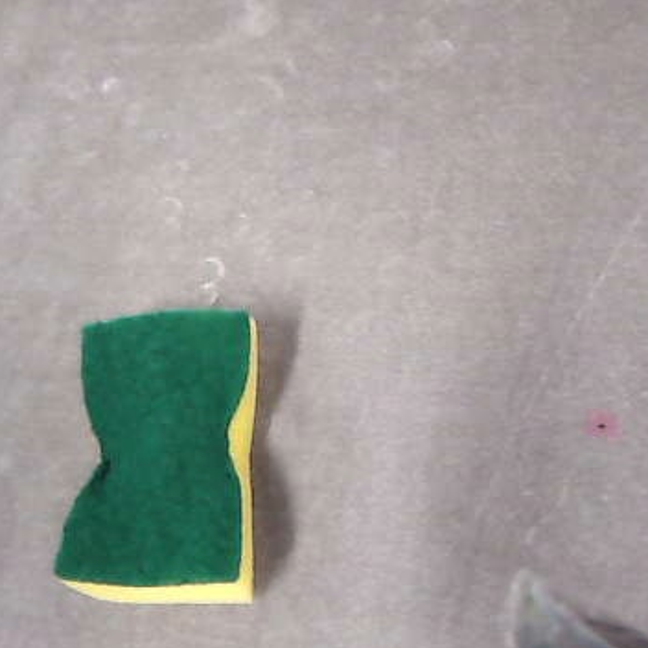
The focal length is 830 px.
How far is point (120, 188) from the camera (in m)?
0.37
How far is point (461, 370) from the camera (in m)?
0.30
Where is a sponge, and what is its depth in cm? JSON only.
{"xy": [161, 520], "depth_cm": 27.6}
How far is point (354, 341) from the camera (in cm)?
31.4
